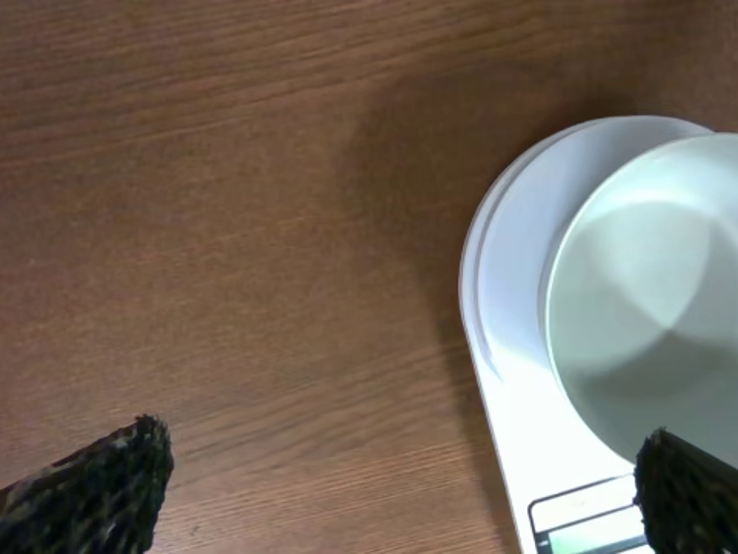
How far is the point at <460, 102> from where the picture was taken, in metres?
The depth is 0.241 metres.

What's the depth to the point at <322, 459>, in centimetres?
Estimated at 25.2 centimetres.

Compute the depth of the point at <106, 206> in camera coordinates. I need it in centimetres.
About 25.0 centimetres from the camera.

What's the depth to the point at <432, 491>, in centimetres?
About 25.1 centimetres.

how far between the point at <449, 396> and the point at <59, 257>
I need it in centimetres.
Somewhere around 20.1 centimetres.

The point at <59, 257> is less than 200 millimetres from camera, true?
no

